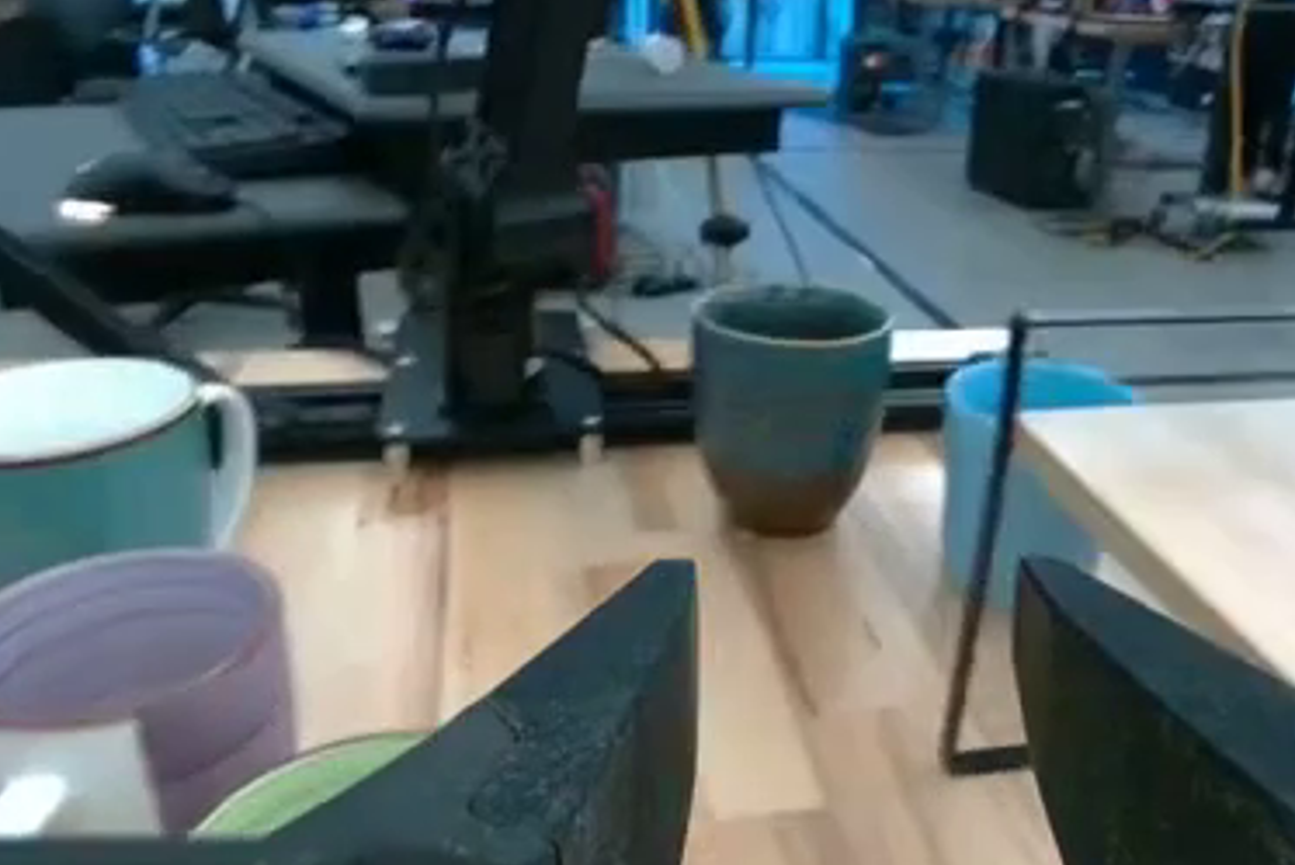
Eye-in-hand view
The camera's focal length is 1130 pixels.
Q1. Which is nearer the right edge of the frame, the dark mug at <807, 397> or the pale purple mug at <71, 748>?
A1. the dark mug

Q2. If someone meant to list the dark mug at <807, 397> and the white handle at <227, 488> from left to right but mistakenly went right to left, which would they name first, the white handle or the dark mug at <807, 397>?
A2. the dark mug

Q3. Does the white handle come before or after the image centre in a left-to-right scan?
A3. before

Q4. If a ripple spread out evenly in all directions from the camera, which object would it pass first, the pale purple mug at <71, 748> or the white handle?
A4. the pale purple mug

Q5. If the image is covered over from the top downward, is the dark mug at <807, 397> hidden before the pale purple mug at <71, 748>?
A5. yes

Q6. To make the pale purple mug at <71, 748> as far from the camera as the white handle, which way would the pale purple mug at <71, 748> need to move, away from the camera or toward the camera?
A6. away from the camera

